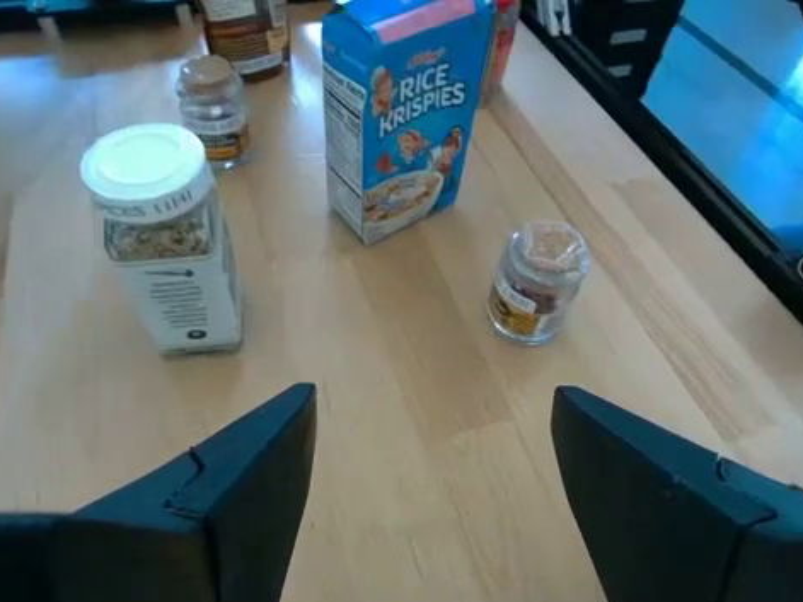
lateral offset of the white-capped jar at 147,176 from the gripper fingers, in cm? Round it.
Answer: left by 9 cm
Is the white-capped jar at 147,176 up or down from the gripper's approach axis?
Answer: up
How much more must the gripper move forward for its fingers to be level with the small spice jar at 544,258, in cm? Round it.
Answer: 15 cm
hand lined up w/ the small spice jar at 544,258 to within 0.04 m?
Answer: no
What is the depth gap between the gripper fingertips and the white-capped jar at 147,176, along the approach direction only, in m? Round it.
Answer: 0.10 m
